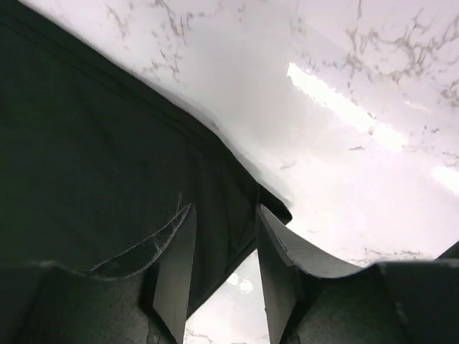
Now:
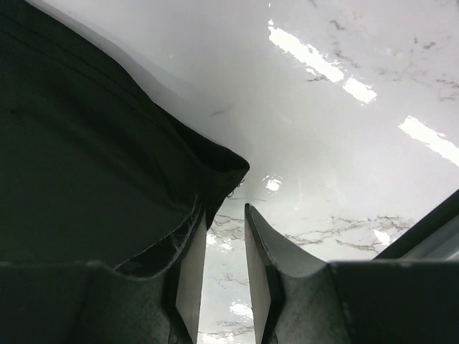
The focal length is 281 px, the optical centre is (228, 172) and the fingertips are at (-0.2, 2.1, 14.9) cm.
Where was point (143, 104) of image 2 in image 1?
[224, 158]
